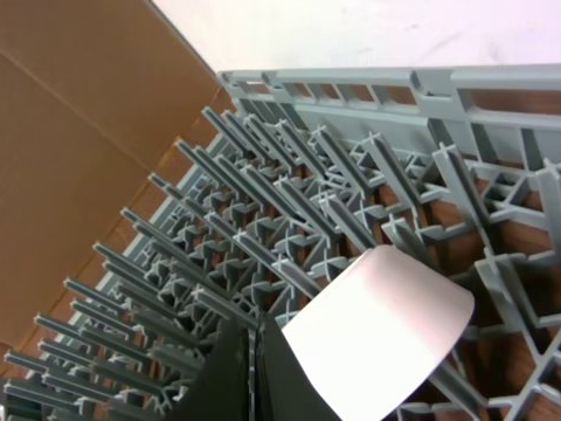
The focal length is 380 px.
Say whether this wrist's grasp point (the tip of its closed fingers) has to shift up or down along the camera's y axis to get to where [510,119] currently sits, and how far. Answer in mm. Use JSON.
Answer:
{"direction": "up", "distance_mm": 90}

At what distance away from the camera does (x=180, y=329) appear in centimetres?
35.1

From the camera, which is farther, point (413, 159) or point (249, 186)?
point (249, 186)

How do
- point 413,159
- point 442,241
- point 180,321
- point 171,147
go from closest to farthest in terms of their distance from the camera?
point 442,241 < point 413,159 < point 180,321 < point 171,147

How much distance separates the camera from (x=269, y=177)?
1.433ft

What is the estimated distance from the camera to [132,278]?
0.410 m

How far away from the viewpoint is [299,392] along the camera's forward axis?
0.197ft

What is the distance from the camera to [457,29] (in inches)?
13.66

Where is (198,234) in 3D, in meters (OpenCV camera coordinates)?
(-0.101, 0.029, 0.455)

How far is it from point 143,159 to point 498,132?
554 millimetres

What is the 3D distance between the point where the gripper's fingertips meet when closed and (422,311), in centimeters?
9.9

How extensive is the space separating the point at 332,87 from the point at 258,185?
0.362ft

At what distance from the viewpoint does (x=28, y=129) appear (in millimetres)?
540

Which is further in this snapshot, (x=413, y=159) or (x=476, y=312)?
(x=413, y=159)

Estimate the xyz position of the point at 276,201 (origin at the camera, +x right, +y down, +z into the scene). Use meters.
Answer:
(-0.005, -0.008, 0.364)

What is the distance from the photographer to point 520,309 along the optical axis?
205mm

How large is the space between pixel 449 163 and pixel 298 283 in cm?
12.2

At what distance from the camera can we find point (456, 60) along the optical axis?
37.8 centimetres

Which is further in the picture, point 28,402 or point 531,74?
point 28,402

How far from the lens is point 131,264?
45.4 cm

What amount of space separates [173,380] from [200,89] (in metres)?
0.514

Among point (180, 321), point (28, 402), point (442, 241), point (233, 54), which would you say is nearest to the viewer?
point (442, 241)

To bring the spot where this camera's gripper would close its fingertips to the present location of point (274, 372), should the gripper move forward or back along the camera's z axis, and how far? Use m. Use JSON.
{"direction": "back", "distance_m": 0.029}

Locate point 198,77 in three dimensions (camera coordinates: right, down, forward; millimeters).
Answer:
(-151, -242, 679)

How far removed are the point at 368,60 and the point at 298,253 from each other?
9.83 inches

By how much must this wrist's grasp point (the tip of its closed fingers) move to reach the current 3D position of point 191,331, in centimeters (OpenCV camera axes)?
(-8.1, 8.7, 28.0)

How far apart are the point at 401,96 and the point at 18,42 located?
1.764ft
